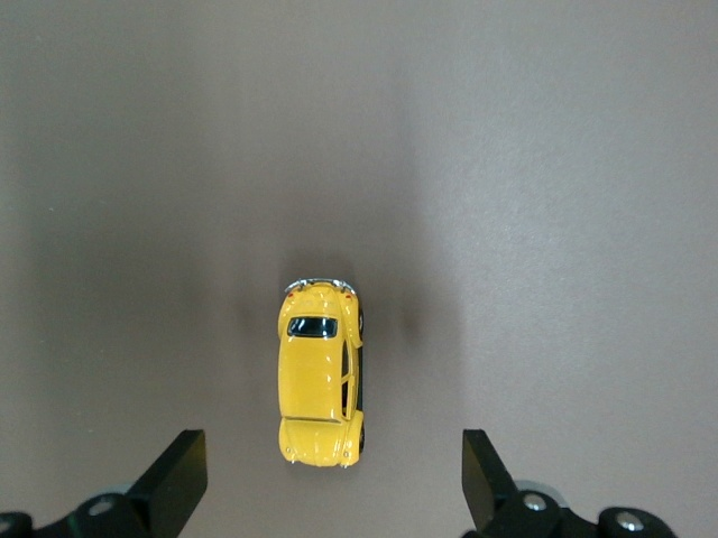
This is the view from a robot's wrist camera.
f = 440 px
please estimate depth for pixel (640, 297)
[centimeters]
The depth is 23.0 cm.
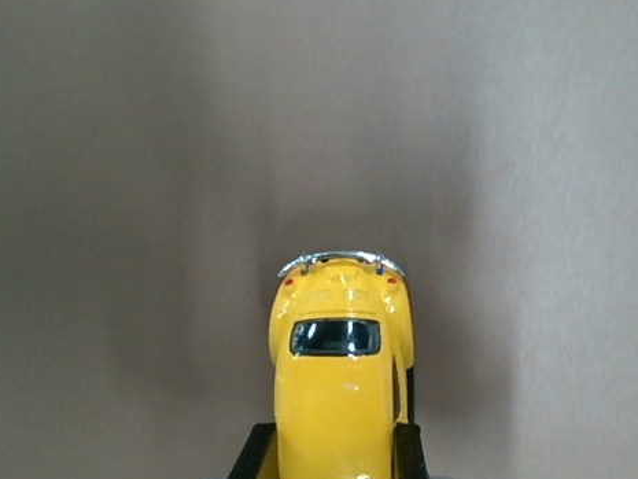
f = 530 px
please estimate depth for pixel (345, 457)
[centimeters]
The depth is 14.0 cm.
